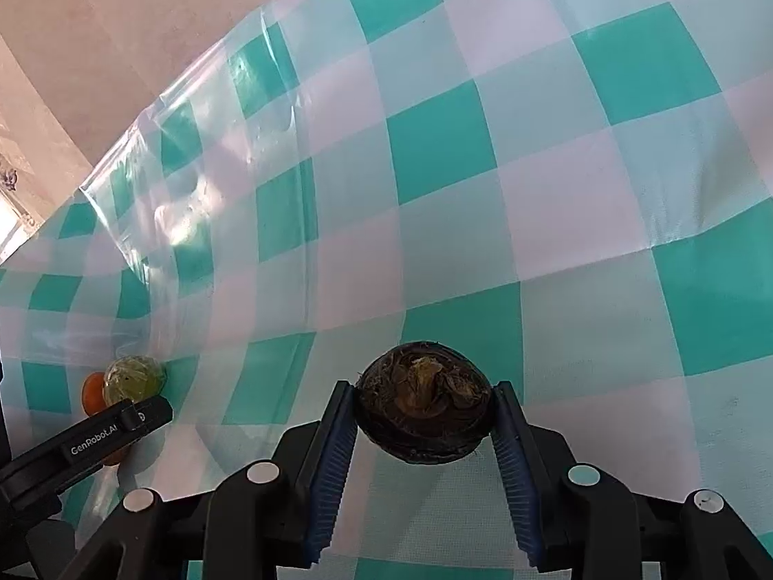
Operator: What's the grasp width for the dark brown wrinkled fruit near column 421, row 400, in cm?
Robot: 3.7 centimetres
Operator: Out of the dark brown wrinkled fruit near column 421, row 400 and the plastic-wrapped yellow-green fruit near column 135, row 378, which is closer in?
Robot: the dark brown wrinkled fruit
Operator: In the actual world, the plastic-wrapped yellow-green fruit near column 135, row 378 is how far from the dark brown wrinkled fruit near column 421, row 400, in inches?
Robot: 10.7 inches
